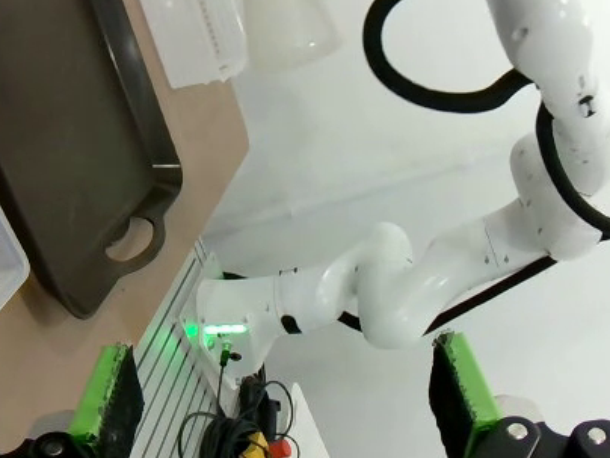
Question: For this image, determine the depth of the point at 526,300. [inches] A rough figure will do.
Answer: 75 inches

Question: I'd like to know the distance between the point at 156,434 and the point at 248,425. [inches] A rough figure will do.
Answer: 12 inches

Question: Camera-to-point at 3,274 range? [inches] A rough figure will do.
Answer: 10 inches

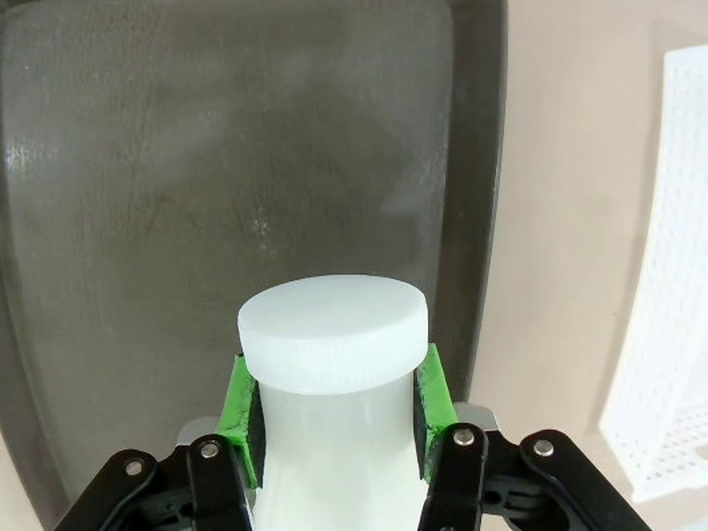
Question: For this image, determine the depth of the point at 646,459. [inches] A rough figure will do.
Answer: 10 inches

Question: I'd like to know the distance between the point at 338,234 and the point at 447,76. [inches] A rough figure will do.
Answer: 4 inches

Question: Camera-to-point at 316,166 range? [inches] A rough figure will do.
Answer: 9 inches

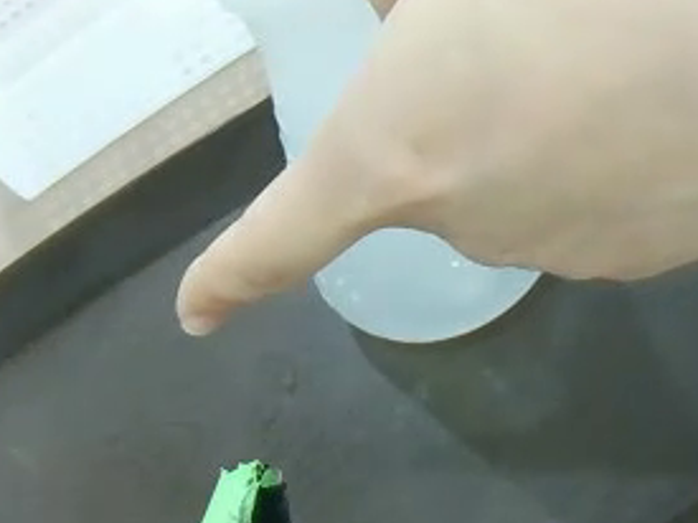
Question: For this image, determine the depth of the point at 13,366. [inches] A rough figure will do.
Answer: 18 inches

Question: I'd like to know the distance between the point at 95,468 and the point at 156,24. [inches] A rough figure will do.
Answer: 9 inches

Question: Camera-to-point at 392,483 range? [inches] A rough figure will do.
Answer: 14 inches

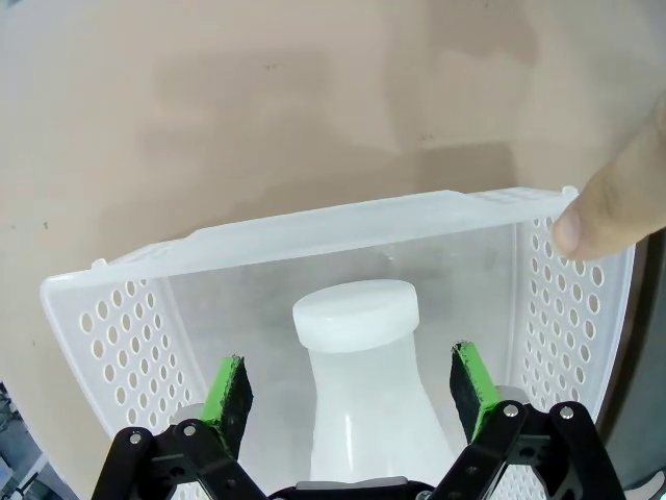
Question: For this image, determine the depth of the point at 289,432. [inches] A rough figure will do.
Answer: 8 inches

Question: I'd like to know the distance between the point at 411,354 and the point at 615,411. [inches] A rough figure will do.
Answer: 8 inches

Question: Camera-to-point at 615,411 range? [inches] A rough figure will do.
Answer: 8 inches

